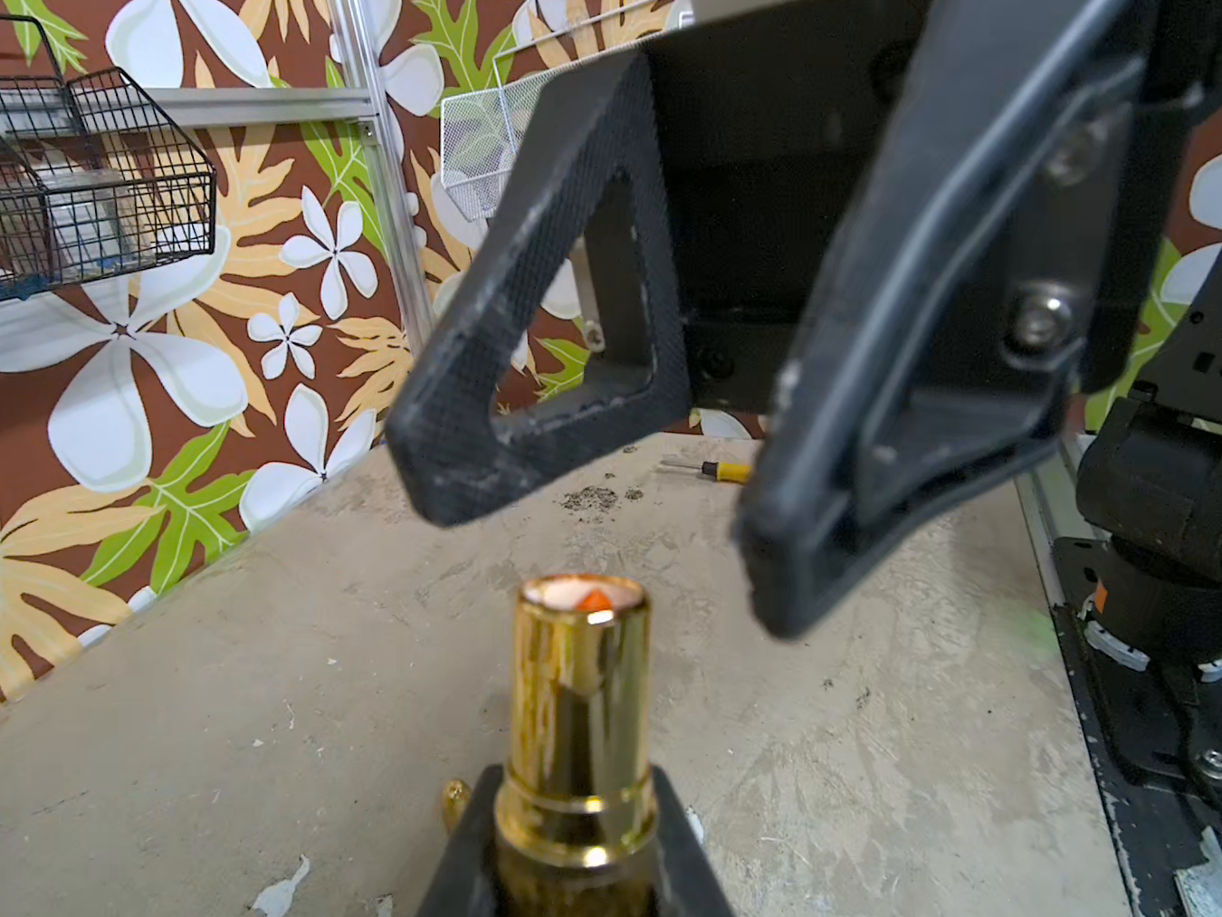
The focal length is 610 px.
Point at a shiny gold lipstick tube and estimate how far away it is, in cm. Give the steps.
Pixel: (575, 803)
Edge pixels: (498, 792), (653, 792)
Apparent span = 653 − 498 = 155 px
True span ≈ 1.8 cm
Depth = focal length × true span ÷ apparent span = 610 × 1.8 ÷ 155 = 7.1 cm
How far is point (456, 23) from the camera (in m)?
0.702
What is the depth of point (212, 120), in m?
0.610
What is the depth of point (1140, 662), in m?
0.356
